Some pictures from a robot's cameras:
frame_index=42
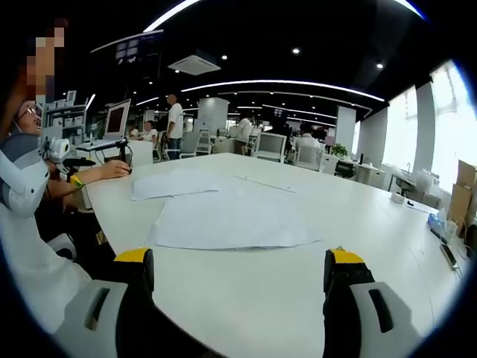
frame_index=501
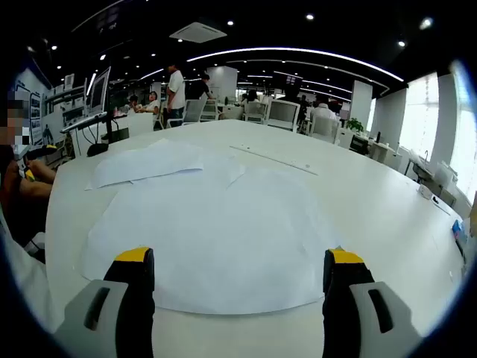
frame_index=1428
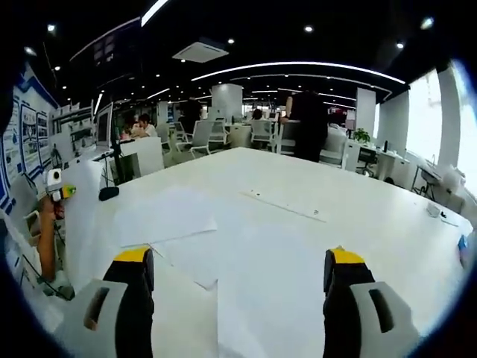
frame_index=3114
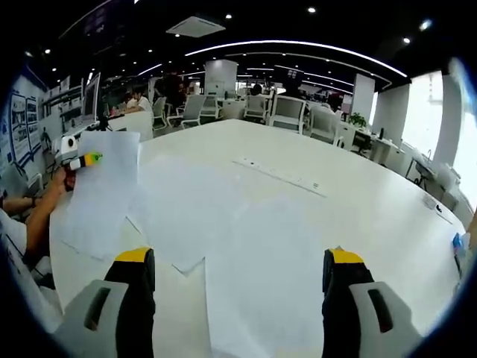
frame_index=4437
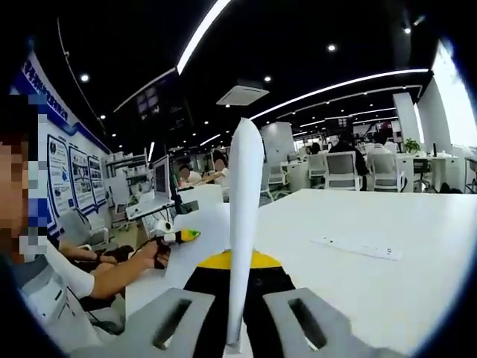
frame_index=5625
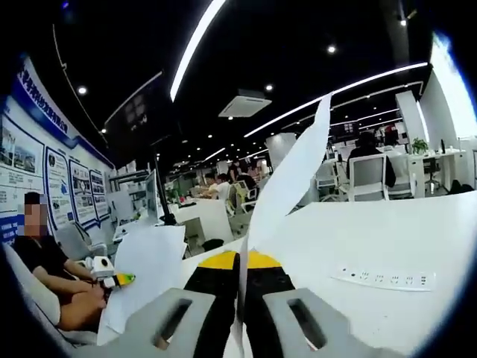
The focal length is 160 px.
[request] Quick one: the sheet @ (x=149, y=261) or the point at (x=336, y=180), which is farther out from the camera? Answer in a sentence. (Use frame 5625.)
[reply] The point at (x=336, y=180) is farther.
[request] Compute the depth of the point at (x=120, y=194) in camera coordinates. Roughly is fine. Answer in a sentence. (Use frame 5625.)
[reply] The depth is 356 centimeters.
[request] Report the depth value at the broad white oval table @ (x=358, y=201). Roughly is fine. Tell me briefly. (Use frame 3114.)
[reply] Looks like 34 centimeters.
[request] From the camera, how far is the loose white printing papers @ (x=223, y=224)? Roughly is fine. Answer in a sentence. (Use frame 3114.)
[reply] I'd say 26 centimeters.
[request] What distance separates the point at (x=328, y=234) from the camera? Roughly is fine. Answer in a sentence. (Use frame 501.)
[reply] The camera is 20 centimeters from the point at (x=328, y=234).
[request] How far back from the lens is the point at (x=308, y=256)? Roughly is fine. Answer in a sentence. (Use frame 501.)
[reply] The point at (x=308, y=256) sits about 16 centimeters away.
